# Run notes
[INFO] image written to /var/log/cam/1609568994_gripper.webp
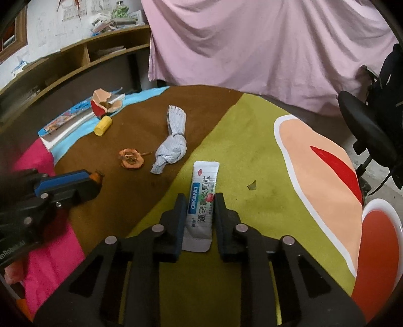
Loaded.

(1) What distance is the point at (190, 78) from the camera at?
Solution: 0.893 m
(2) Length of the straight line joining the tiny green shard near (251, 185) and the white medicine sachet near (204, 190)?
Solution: 0.039 m
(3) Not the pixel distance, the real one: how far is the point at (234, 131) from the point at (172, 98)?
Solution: 0.125 m
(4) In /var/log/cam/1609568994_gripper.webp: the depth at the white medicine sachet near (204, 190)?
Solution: 0.118 m
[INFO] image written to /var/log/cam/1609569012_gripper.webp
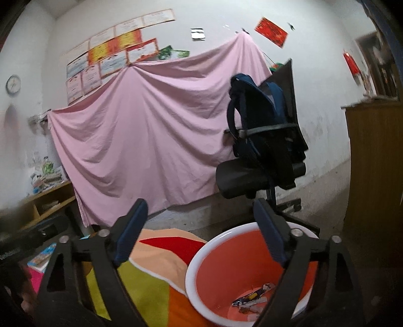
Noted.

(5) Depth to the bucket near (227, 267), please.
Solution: 0.317 m
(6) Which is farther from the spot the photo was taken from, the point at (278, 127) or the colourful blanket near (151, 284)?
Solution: the point at (278, 127)
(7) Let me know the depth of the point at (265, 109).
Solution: 0.567 m
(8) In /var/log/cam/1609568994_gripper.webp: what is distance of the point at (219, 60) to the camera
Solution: 0.769 m
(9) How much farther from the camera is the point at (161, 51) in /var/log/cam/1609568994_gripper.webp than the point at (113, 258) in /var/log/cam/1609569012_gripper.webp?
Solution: 0.714 m
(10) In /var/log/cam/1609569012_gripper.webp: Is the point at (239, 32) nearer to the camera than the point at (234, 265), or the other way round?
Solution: the point at (234, 265)
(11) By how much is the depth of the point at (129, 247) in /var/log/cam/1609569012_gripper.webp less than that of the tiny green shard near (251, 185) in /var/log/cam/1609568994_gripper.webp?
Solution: 0.049 m
